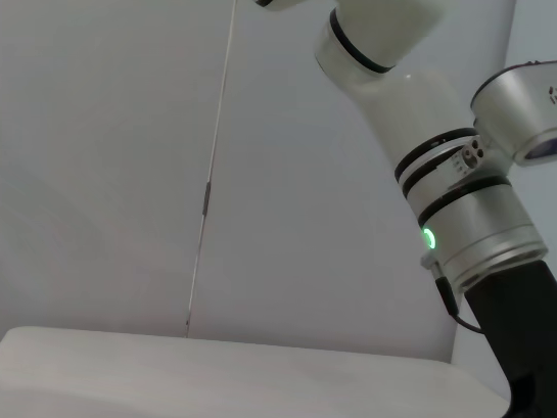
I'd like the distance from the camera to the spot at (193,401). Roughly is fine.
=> Depth: 596mm.
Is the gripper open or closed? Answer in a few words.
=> Can't tell, no fingers visible
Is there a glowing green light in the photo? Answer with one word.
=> Yes
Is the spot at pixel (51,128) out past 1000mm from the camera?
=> No.
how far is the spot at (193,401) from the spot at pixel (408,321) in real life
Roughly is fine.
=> The distance is about 354mm.
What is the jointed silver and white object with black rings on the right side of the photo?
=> It is a robot arm.
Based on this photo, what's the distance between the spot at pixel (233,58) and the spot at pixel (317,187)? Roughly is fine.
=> Looks like 186mm.
